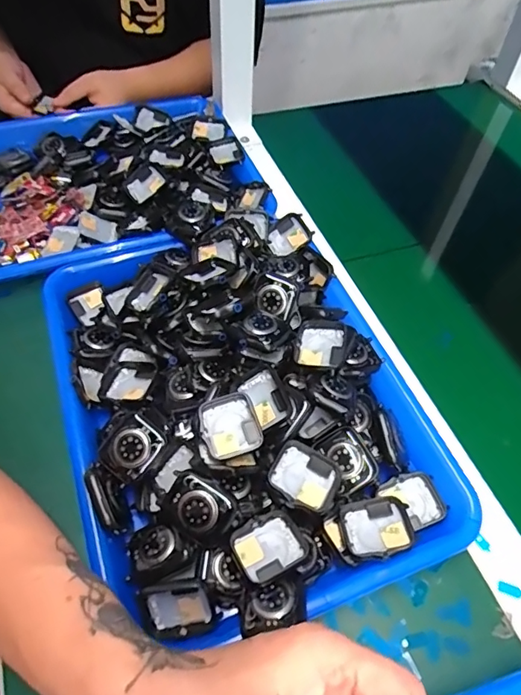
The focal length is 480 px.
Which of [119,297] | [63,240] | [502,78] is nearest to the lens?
[119,297]

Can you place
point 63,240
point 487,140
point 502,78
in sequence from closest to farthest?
point 63,240 → point 502,78 → point 487,140

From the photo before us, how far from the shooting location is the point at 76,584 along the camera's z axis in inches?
9.22

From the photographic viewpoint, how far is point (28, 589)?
23.3 cm

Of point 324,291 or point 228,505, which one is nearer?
point 228,505

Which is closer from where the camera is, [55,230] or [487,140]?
[55,230]

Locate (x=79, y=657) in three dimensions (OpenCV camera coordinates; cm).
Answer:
(-7.8, 13.3, 20.8)

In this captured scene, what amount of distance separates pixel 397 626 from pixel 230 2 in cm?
57.7

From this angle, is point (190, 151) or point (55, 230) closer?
point (55, 230)

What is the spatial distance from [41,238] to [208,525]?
0.33m

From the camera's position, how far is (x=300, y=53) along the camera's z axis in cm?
112.1

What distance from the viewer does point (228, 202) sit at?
493mm

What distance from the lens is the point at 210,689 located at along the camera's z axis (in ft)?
0.62

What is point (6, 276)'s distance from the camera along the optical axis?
440mm

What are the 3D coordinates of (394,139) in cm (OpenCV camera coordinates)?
(20.5, -31.9, 74.1)

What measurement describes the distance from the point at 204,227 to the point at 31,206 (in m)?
0.19

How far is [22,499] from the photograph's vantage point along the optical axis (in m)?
0.28

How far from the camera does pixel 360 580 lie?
294 millimetres

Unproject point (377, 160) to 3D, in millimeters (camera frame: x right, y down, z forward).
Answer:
(183, -292, 755)

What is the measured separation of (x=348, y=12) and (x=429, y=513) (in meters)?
1.19

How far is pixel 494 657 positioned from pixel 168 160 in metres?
0.51

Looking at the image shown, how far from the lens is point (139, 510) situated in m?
0.33

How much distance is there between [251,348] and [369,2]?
46.00 inches
